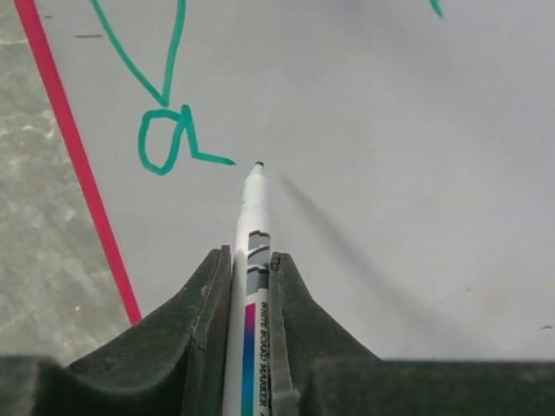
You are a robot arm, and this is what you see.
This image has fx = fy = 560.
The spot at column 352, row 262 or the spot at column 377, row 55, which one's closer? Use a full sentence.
Weighing the spot at column 377, row 55 against the spot at column 352, row 262 for camera distance, the nearer is the spot at column 377, row 55.
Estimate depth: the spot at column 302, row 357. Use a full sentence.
In this image, the depth of the spot at column 302, row 357 is roughly 8.0 centimeters.
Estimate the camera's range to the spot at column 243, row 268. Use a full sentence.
In this image, the depth of the spot at column 243, row 268 is roughly 13.7 centimeters.
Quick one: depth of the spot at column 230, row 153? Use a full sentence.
In camera coordinates, the spot at column 230, row 153 has a depth of 20.1 centimeters.
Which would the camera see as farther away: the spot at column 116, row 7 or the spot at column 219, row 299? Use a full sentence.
Depth comparison of the spot at column 116, row 7 and the spot at column 219, row 299: the farther is the spot at column 116, row 7.
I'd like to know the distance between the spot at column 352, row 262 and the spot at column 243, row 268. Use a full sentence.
The distance from the spot at column 352, row 262 to the spot at column 243, row 268 is 9.9 centimeters.
